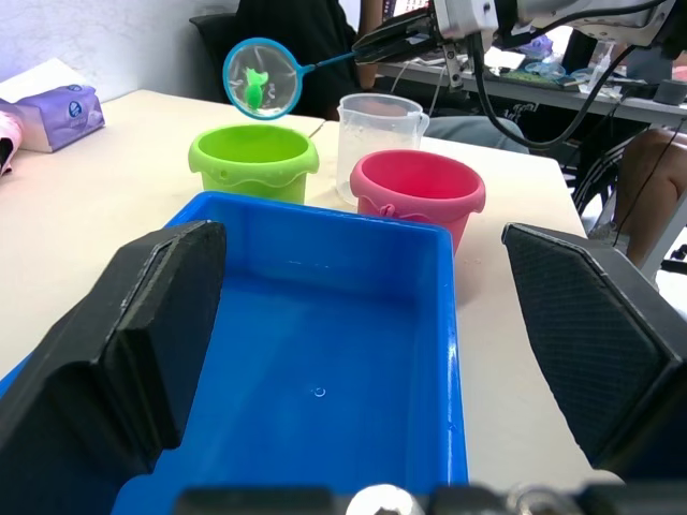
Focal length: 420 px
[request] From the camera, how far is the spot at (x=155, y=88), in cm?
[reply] 83.8 cm
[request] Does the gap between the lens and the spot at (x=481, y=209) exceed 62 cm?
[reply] no
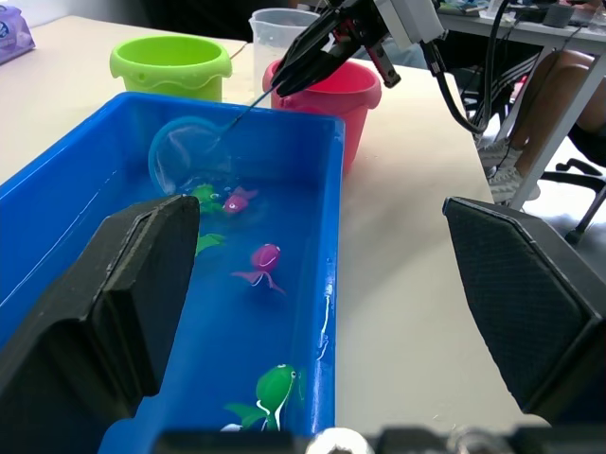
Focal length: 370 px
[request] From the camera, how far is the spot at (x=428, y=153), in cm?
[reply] 42.8 cm
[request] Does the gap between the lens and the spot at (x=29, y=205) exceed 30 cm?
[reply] no
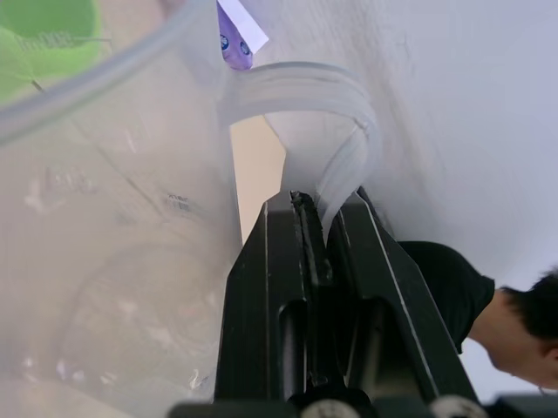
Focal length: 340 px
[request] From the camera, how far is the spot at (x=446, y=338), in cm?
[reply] 6.1 cm
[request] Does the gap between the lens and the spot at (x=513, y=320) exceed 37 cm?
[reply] yes
